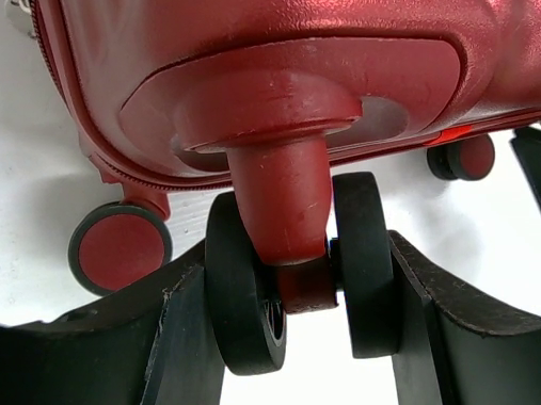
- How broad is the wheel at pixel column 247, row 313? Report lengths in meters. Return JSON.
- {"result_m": 0.016}
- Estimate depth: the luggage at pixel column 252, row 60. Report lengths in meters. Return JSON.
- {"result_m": 0.072}
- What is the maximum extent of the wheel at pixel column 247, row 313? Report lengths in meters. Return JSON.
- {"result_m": 0.047}
